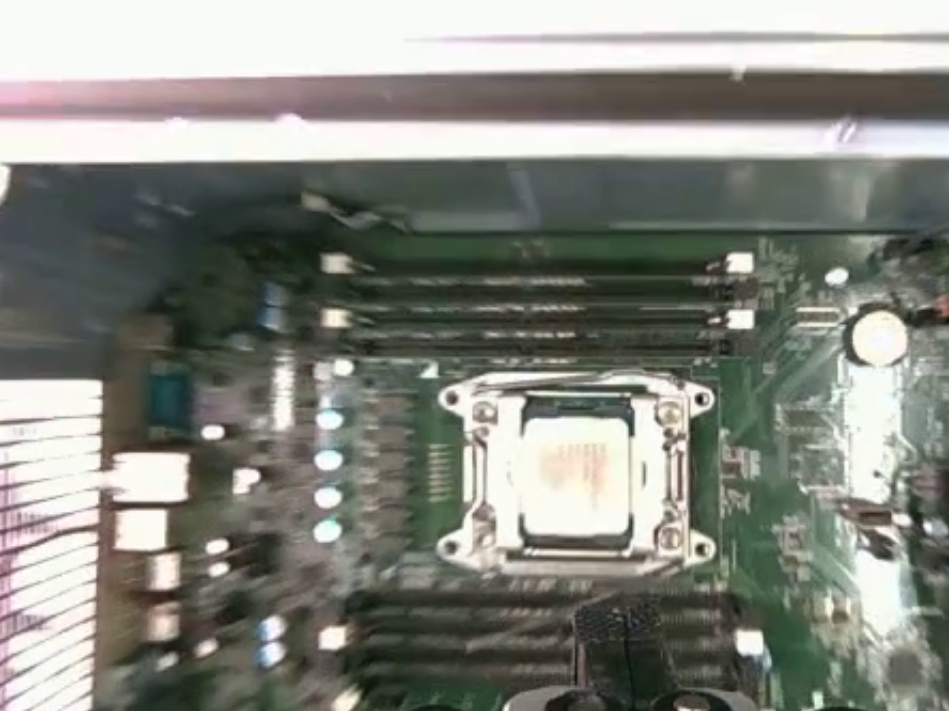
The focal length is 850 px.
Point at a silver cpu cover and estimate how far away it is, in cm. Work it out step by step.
Pixel: (578, 455)
Opposite edges: (464, 474), (689, 474)
Apparent span = 689 − 464 = 225 px
Actual span ≈ 8.3 cm
Distance from the camera = focal length × actual span ÷ apparent span = 850 × 8.3 ÷ 225 = 31.4 cm
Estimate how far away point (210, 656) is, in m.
0.317
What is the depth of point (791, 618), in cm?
31.5
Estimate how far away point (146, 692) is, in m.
0.301
